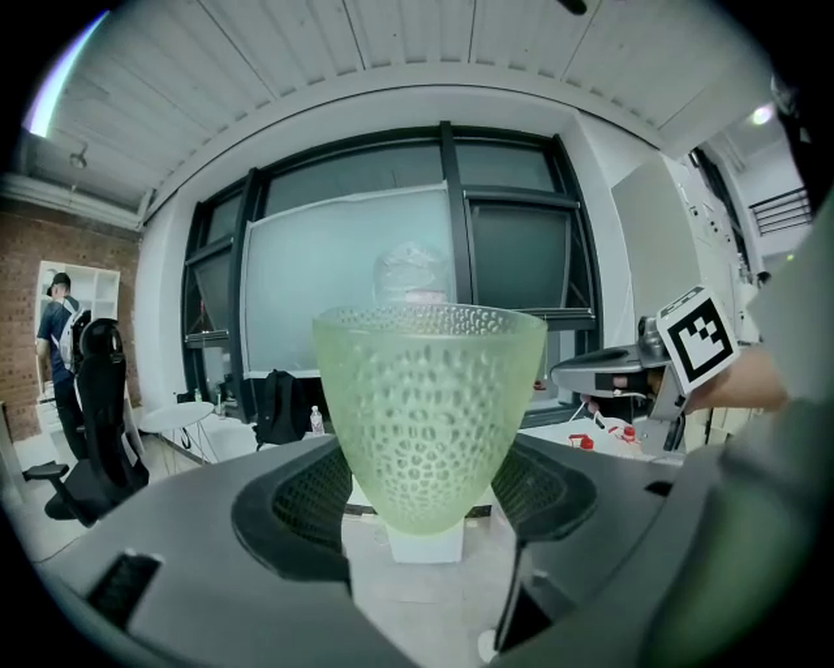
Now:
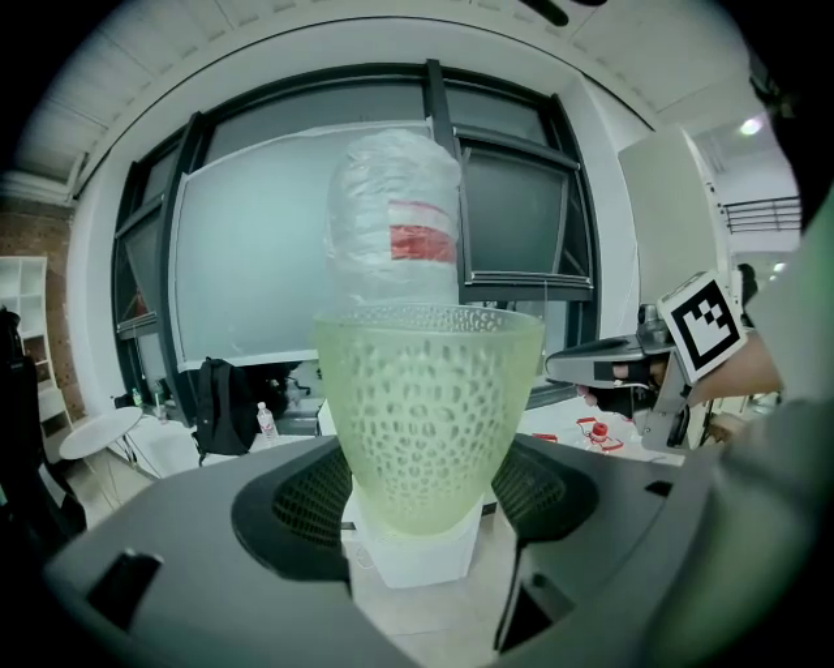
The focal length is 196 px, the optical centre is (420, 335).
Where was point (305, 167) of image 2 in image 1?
[351, 228]
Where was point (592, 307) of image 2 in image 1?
[595, 335]
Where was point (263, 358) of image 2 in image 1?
[317, 372]
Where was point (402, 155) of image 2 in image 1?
[412, 262]
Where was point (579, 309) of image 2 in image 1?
[585, 338]
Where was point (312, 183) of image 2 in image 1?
[356, 242]
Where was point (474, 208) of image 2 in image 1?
[485, 255]
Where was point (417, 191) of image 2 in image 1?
[421, 283]
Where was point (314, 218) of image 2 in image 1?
[360, 270]
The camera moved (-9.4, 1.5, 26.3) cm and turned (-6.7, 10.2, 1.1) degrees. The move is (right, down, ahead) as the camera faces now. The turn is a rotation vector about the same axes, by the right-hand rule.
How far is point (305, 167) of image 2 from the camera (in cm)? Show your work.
Same point in image 1: (351, 228)
Lens distortion: too large to triangulate
Estimated depth: about 73.1 cm
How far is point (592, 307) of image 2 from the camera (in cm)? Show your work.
Same point in image 1: (595, 335)
Lens distortion: too large to triangulate
Estimated depth: about 97.3 cm
